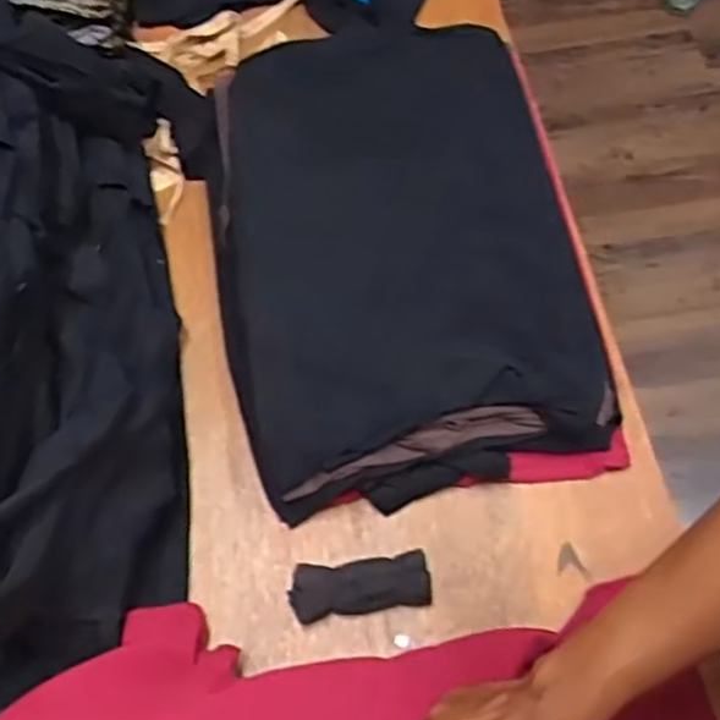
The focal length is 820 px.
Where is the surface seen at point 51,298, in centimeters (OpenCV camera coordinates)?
(-27.9, -5.6, 73.8)

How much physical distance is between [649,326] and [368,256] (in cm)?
107.4

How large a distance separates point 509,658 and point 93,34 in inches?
31.42

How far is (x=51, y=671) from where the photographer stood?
0.727 meters

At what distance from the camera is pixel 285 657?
76.8 cm

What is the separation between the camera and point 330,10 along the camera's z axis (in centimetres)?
103.9

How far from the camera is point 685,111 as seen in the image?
2000mm

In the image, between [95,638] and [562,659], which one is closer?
[562,659]

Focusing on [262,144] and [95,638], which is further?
[262,144]

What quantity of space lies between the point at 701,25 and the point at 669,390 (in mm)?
1073

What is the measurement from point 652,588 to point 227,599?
40.3cm

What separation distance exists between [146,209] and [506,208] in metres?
0.402

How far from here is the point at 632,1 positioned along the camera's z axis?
221.9 centimetres

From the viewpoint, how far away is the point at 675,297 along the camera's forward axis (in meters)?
1.807

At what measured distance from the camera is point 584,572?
781 mm

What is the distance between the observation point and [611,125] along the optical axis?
6.456 feet

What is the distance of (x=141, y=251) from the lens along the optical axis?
0.863 metres

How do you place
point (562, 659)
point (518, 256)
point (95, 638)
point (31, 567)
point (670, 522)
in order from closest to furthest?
point (562, 659) < point (31, 567) < point (95, 638) < point (670, 522) < point (518, 256)

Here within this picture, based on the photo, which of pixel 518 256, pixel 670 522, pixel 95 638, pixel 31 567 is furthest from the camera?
pixel 518 256

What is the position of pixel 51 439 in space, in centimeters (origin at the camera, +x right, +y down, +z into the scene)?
(-25.0, 6.4, 66.7)

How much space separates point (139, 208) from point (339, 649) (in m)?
0.497

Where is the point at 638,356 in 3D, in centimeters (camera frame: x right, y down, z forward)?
(58.6, -0.9, 175.3)
